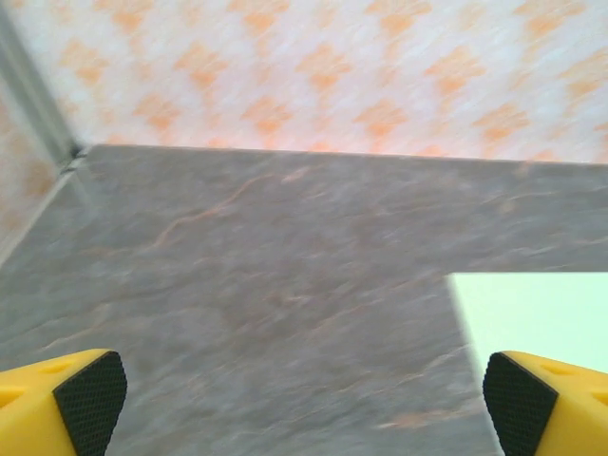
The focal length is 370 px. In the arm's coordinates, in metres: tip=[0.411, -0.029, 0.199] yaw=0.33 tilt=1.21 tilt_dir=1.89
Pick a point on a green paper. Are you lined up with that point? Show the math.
Green paper: pixel (543, 313)
Spot straight below the gripper: below the picture
Error right in the picture ≈ 0.206 m
Error up in the picture ≈ 0.126 m
Picture right, in the arm's axes = (cos(yaw), sin(yaw)) = (cos(0.33), sin(0.33)) = (0.946, 0.324)
Picture up, in the arm's axes = (-sin(yaw), cos(yaw)) = (-0.324, 0.946)
Move = error right × picture right + error up × picture up = 0.206 × (0.946, 0.324) + 0.126 × (-0.324, 0.946) = (0.154, 0.186) m
Goal = tip + move = (0.411, -0.029) + (0.154, 0.186) = (0.565, 0.157) m
Length of the move = √(0.154² + 0.186²) = 0.241 m
Lined up (within 0.02 m)? 0.241 ≥ 0.02, so no
